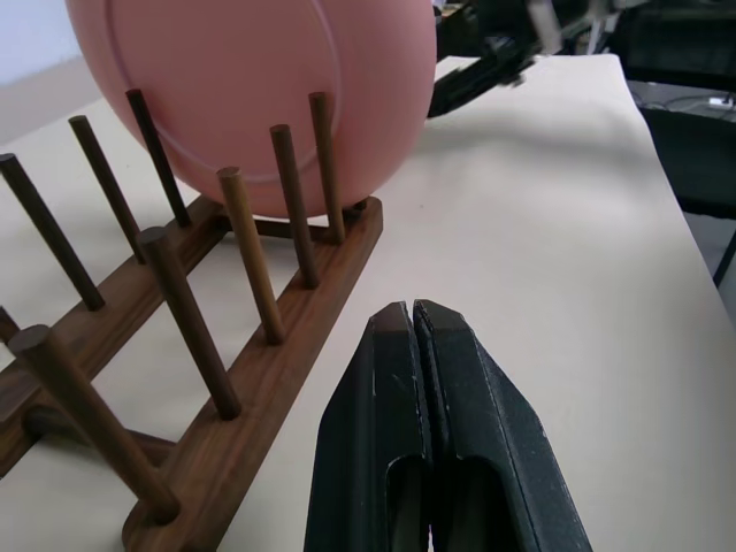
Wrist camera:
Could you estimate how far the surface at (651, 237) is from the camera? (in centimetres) 26.2 centimetres
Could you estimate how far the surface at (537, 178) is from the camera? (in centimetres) 32.0 centimetres
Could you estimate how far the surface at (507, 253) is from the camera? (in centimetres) 25.7 centimetres
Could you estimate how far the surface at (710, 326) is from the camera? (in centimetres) 20.7 centimetres
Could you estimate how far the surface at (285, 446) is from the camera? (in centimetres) 17.1 centimetres
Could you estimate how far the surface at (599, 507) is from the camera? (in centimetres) 14.6 centimetres
